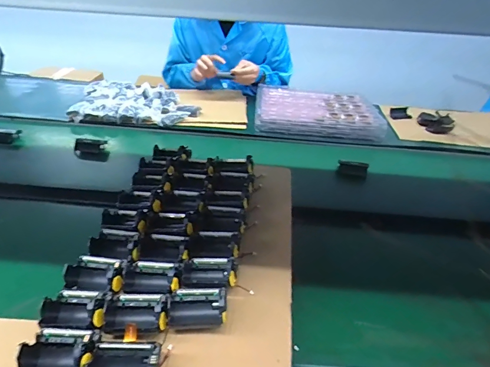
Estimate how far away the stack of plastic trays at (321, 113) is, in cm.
110.9
